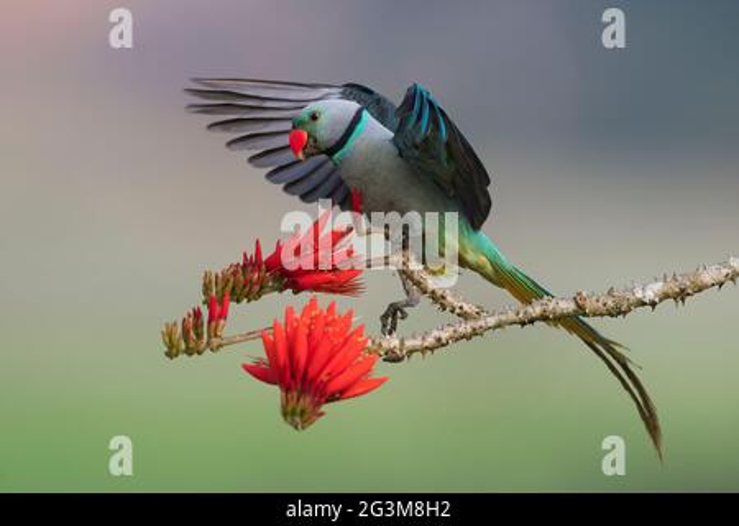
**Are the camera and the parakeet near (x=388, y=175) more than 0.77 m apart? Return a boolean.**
True

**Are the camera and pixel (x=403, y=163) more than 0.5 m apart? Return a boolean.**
True

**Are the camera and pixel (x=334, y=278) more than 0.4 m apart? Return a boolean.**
True

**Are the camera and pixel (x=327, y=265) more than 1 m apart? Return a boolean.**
False

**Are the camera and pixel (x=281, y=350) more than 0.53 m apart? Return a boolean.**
True

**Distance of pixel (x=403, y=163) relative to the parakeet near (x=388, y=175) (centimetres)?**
1.5 cm.

